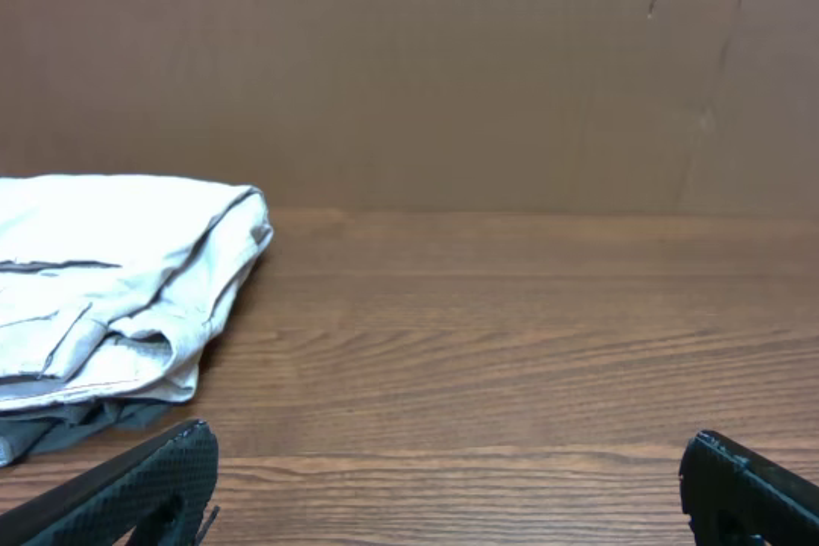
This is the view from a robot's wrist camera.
left/right distance from the fingertips to the fabric seen at <112, 257>
(Unit: centimetres) Answer: 24 left
Along the gripper's pointing direction, would the fabric seen at <112, 257> lie beyond a 10 cm advance? Answer: yep
